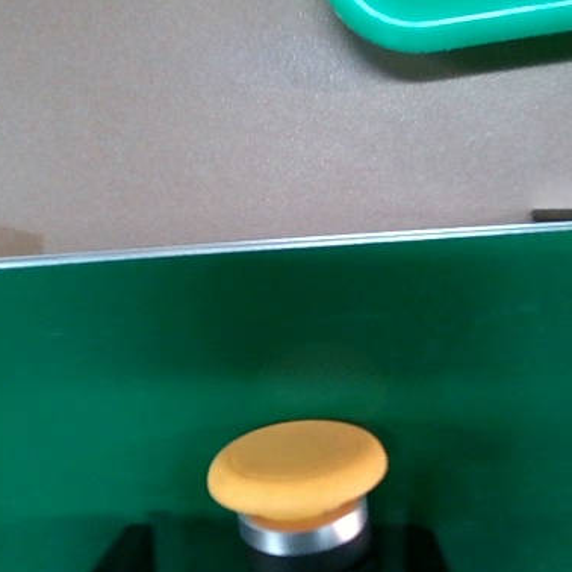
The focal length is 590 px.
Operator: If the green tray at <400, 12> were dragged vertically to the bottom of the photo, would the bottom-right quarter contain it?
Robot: yes
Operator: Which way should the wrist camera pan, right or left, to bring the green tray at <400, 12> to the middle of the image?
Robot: right
